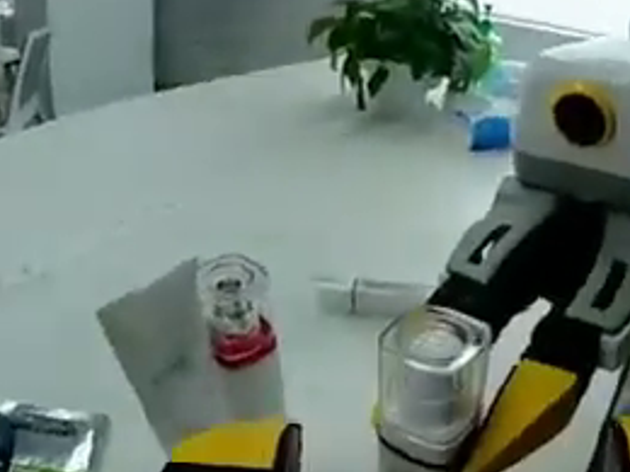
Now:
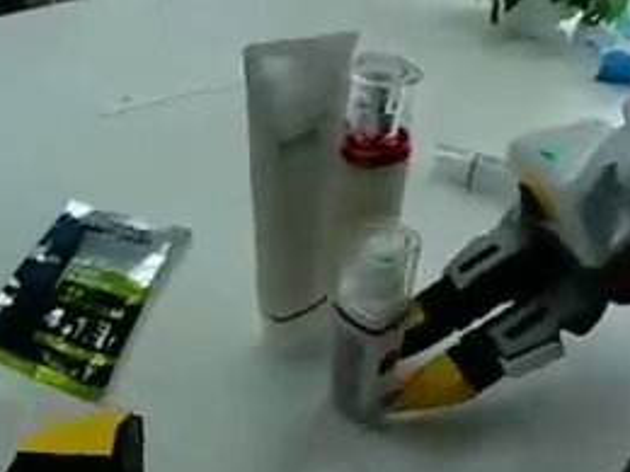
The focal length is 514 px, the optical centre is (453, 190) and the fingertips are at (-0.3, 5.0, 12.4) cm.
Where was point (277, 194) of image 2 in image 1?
[162, 415]
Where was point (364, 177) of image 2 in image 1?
[239, 377]
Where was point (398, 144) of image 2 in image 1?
[263, 337]
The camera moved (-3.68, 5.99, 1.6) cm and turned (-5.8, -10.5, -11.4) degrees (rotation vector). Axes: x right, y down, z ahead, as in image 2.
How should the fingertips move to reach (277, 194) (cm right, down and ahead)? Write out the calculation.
Same point in image 1: (162, 415)
Lens distortion: too large to triangulate
Depth ≈ 22.8 cm
Right of the camera ≈ -8.1 cm
Down from the camera ≈ 0.2 cm
From the fingertips = (right, down, depth) − fingertips = (-8.1, 0.2, 22.8) − (-0.3, 5.0, 12.4) = (-7.8, -4.8, 10.4) cm
Between the fingers? no
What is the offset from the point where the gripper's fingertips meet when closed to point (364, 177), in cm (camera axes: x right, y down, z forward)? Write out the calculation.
Same point in image 1: (239, 377)
Lens distortion: too large to triangulate
Depth ≈ 26.0 cm
Right of the camera = (x − centre x) × depth ÷ focal length = (364 − 453) × 26.0 ÷ 514 = -4.5 cm
Down from the camera = (y − centre y) × depth ÷ focal length = (177 − 190) × 26.0 ÷ 514 = -0.7 cm
From the fingertips = (right, down, depth) − fingertips = (-4.5, -0.7, 26.0) − (-0.3, 5.0, 12.4) = (-4.2, -5.7, 13.6) cm
Between the fingers? no
